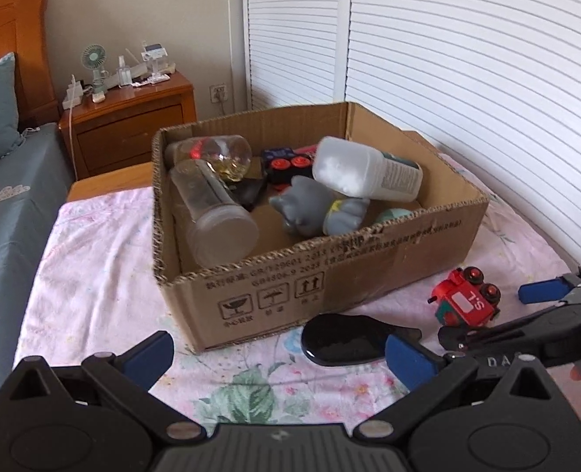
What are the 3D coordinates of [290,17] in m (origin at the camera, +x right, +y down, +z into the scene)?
(0.007, -0.728, 0.909)

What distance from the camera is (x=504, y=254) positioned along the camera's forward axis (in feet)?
0.944

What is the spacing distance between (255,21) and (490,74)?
1053 millimetres

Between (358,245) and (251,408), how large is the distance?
0.404 feet

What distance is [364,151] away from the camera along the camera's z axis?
0.814 feet

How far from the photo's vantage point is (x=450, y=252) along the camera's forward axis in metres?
0.249

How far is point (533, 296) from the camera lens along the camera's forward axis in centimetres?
22.7

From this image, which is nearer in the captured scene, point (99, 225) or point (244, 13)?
point (99, 225)

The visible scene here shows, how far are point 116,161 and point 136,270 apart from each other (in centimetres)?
91.5

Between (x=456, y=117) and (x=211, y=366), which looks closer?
(x=211, y=366)

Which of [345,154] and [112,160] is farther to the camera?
[112,160]

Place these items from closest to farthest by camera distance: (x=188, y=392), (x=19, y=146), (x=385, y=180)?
(x=188, y=392)
(x=385, y=180)
(x=19, y=146)

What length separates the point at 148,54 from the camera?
96.4 centimetres

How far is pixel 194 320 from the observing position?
0.610ft

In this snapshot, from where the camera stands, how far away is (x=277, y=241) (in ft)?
0.900

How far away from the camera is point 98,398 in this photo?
75 millimetres

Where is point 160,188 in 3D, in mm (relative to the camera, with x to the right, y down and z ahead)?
(-105, -40, 249)

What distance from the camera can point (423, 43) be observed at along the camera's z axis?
0.511 m

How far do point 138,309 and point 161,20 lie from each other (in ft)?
4.438

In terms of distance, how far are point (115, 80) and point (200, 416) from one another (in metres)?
1.273

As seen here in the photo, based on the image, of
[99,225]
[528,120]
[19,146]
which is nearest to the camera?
[99,225]

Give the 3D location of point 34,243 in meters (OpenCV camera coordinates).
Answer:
(-0.530, 0.006, 0.525)

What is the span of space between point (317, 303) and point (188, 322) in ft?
0.291
